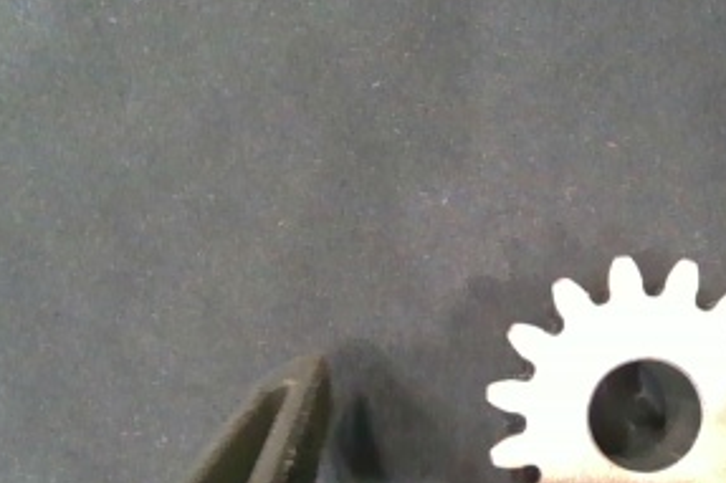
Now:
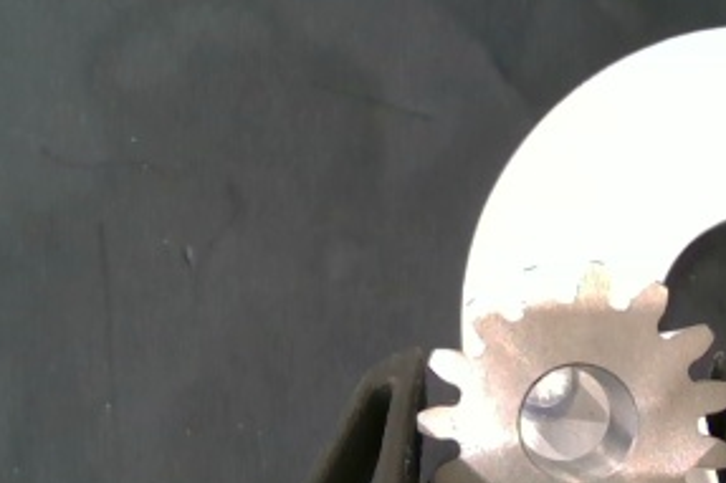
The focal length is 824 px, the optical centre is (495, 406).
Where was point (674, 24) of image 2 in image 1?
out of view
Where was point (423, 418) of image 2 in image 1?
on the gripper
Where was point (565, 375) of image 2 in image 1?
moved
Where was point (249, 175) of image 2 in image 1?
out of view
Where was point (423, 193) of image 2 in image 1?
out of view
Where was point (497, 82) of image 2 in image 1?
out of view
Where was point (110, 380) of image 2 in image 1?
out of view
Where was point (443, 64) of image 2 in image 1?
out of view
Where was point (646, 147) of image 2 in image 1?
out of view
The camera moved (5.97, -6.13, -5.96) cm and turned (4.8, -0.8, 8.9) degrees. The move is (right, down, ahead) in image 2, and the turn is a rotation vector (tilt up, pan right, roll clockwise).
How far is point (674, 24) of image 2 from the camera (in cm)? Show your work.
Same point in image 1: out of view, so can't triangulate
Depth by eye ≈ 20.1 cm
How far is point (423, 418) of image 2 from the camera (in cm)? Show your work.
Same point in image 1: it moves with the camera, so can't triangulate
Depth by eye ≈ 10.7 cm
